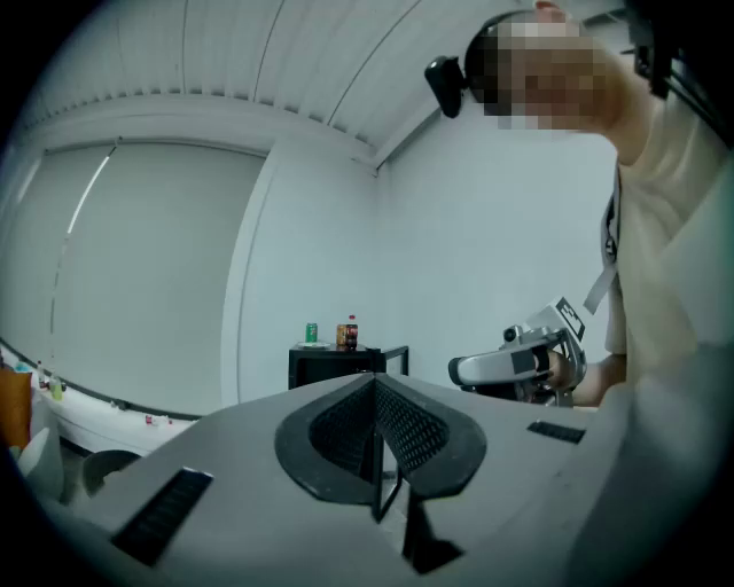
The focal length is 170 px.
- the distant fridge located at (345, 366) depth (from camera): 78.9cm
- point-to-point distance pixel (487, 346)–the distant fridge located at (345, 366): 66.8cm
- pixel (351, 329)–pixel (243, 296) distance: 67.1cm
